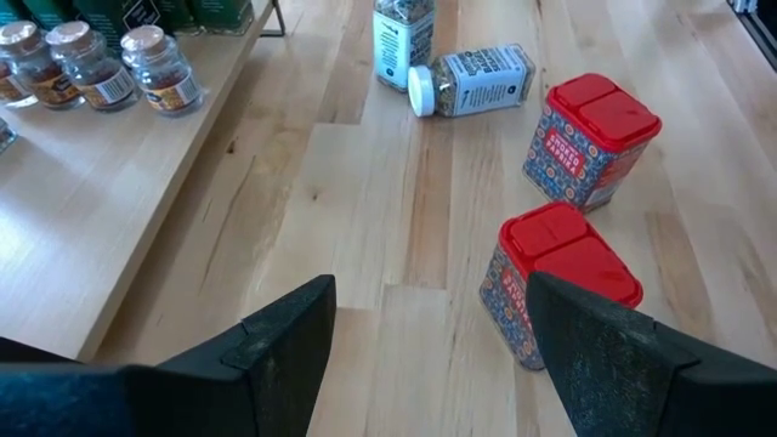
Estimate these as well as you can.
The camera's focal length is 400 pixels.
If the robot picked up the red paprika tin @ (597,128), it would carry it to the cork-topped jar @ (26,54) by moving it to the left in the frame.
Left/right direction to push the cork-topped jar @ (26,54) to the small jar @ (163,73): right.
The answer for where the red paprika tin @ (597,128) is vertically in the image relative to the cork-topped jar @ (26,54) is down.
